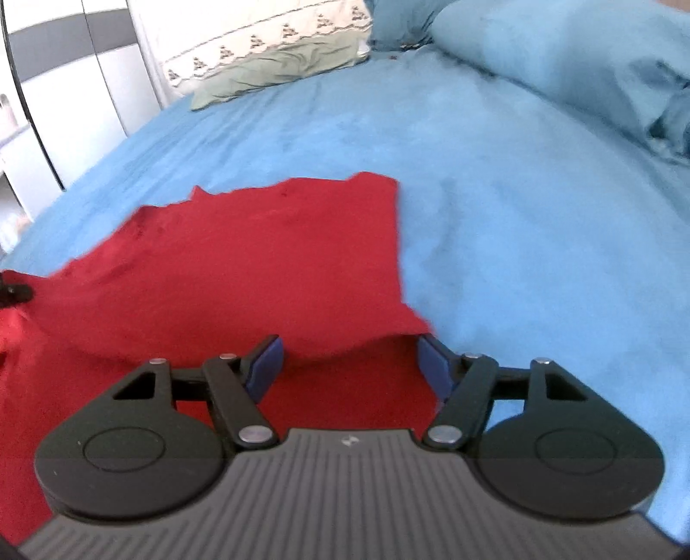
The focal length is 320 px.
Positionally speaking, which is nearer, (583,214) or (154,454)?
(154,454)

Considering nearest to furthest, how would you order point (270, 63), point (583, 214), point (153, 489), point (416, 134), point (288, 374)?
point (153, 489), point (288, 374), point (583, 214), point (416, 134), point (270, 63)

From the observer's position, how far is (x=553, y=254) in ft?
0.577

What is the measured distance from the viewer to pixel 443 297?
6.90 inches

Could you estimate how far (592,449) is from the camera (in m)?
0.043

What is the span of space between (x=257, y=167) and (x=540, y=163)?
0.317 m

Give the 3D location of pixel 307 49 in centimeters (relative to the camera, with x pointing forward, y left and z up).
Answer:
(86.3, 13.9, 72.4)

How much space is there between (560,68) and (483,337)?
0.388m

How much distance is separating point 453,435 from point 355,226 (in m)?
0.164

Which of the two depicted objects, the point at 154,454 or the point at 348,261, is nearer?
the point at 154,454

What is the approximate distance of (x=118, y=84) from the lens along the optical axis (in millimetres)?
1056

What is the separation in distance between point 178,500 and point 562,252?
0.723 ft

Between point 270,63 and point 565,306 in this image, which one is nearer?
point 565,306

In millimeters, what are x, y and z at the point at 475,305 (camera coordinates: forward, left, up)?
(168, -69, -19)

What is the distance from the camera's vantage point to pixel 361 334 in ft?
0.475

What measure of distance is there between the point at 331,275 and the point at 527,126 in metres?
0.294

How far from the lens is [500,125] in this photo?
0.311 meters

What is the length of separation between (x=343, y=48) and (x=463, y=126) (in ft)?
2.585

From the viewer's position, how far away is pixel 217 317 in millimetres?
172

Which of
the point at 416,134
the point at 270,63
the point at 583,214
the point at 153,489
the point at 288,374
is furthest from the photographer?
the point at 270,63

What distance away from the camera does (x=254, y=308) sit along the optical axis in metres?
0.171

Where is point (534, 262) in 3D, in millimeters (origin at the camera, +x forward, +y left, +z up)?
(176, -114, 5)

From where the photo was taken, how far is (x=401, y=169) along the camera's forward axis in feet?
0.936
